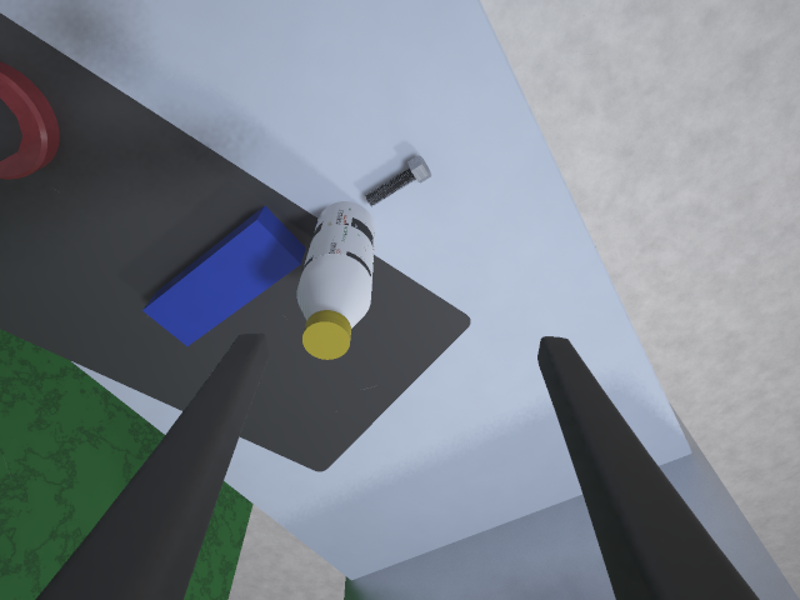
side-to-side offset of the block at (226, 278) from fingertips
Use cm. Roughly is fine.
Left: 16 centimetres
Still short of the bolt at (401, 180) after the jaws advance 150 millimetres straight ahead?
Yep
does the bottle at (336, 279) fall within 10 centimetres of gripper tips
Nope
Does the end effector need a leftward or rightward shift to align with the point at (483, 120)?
Right
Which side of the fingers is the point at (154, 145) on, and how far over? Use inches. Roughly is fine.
Left: 8 inches
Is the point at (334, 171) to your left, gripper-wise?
Yep
